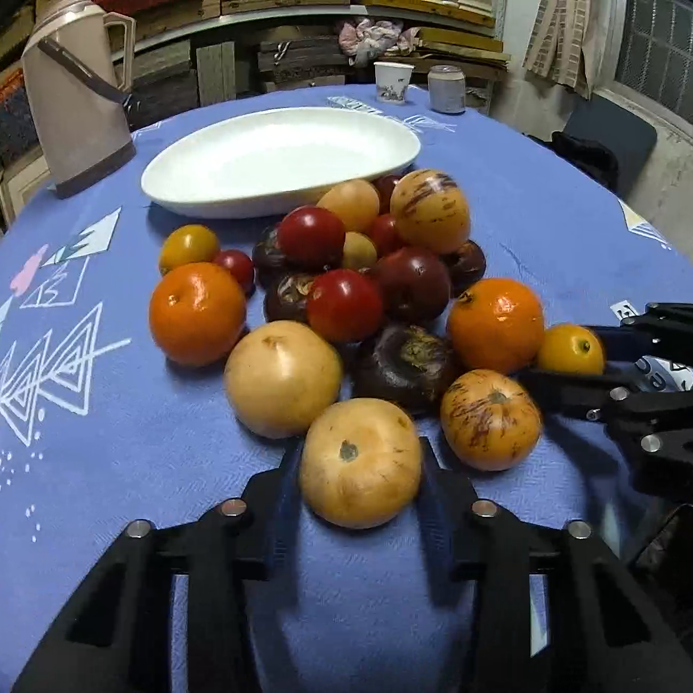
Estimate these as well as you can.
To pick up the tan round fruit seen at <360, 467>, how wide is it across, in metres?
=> about 0.038 metres
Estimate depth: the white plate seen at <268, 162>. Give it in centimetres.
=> about 27.1 centimetres
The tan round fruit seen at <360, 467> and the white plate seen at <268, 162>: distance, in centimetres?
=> about 30.4 centimetres
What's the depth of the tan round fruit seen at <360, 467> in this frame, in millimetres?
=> about 93 millimetres
